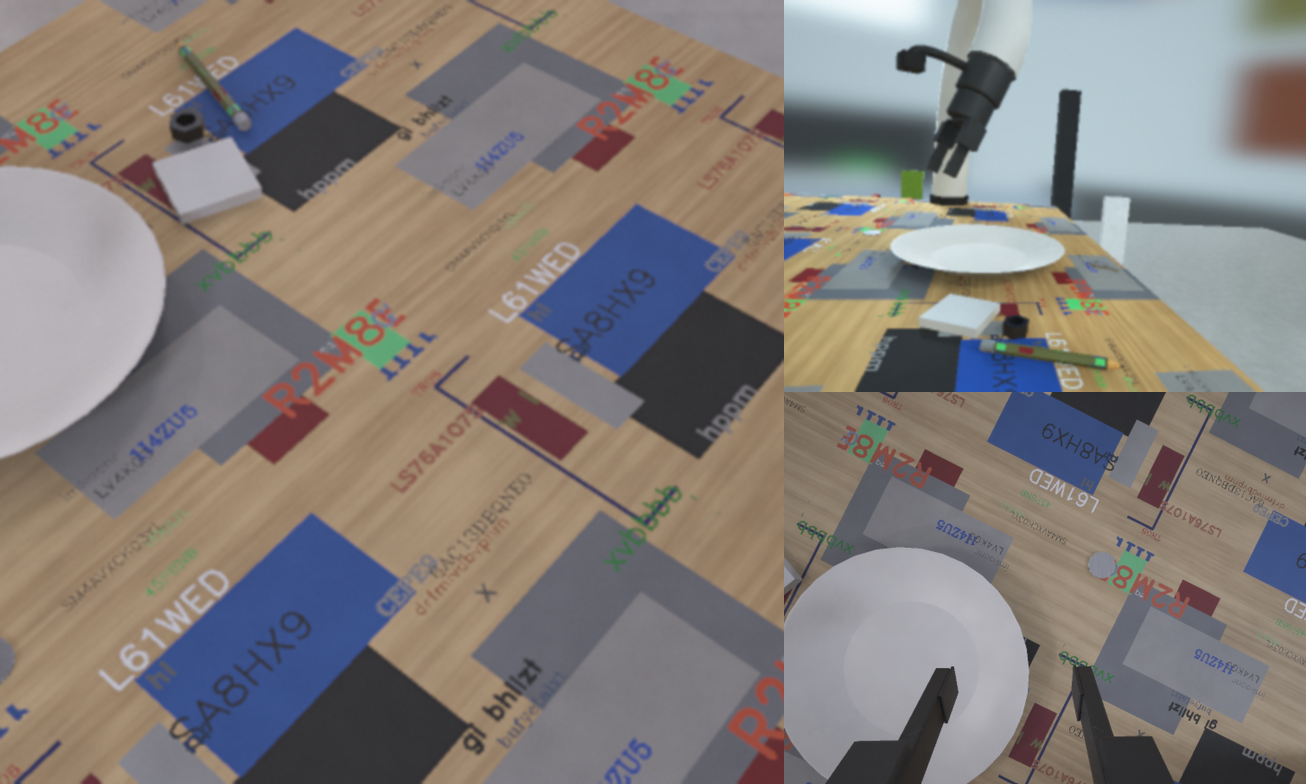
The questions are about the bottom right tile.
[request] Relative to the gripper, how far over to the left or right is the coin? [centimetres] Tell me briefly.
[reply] Close to 7 centimeters right.
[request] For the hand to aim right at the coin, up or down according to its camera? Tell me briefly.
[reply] Up.
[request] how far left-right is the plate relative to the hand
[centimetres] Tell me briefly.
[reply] It comes to 12 centimeters left.
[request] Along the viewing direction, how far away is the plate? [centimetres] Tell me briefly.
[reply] 23 centimeters from the camera.
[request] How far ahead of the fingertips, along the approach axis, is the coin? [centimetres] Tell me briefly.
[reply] Approximately 12 centimeters.
